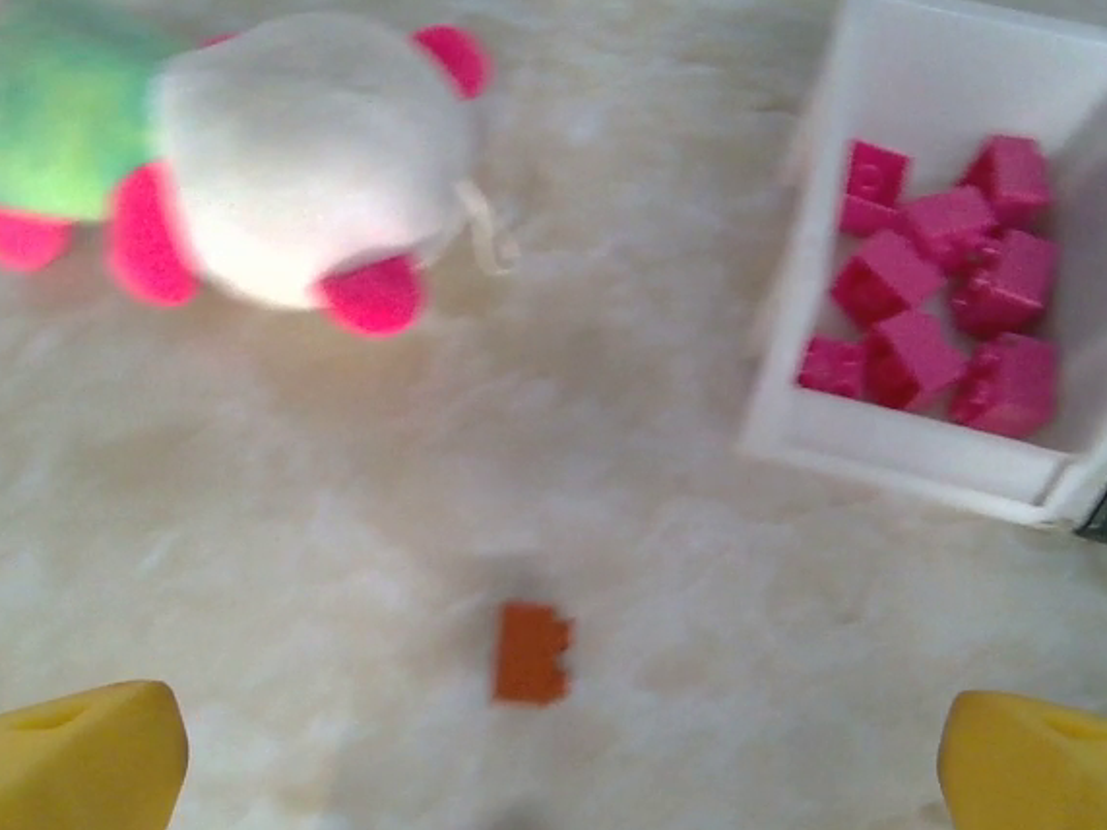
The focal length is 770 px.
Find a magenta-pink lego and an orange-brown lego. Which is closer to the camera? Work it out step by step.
Magenta-pink lego: at (1005, 398), depth ≈ 27.5 cm
Orange-brown lego: at (536, 637), depth ≈ 24.4 cm
Comparison: 24.4 < 27.5
Closer: orange-brown lego
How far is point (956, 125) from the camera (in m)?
0.32
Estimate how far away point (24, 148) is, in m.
0.27
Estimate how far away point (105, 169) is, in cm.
27.4
